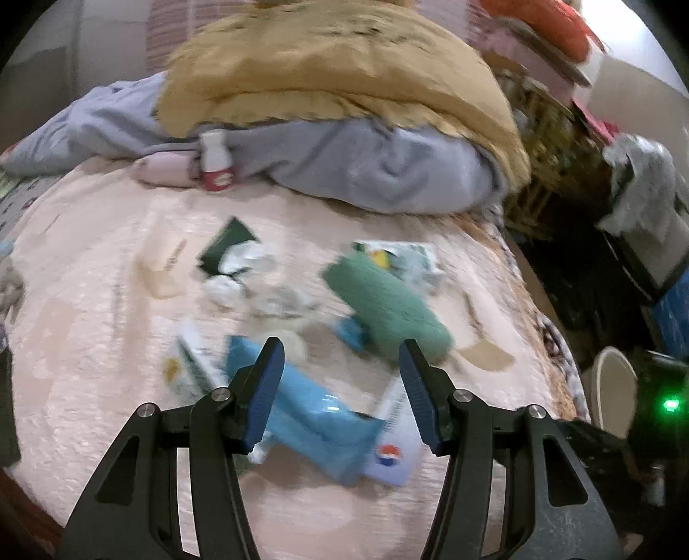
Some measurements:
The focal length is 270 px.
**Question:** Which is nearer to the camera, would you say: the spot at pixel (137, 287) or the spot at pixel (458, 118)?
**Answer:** The spot at pixel (137, 287).

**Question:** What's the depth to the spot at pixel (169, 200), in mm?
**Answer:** 335mm.

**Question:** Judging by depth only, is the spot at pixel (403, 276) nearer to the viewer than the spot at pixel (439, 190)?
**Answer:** Yes.

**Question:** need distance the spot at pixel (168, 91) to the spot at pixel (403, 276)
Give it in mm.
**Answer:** 480mm.

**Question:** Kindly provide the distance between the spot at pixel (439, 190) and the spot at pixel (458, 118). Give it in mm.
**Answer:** 129mm.

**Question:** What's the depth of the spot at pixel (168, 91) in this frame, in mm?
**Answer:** 293mm.

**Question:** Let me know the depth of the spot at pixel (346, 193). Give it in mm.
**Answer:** 350mm.

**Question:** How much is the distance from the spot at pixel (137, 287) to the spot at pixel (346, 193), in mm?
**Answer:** 292mm.

